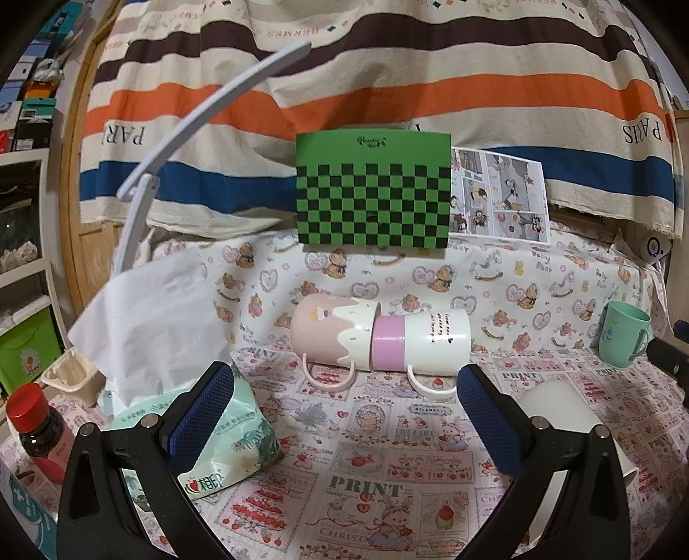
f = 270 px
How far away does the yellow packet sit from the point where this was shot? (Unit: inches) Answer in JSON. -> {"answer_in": null}
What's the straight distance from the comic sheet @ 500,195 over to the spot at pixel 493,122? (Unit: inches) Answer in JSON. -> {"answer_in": 5.3}
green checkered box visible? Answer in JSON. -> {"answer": true}
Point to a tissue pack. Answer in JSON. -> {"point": [228, 431]}
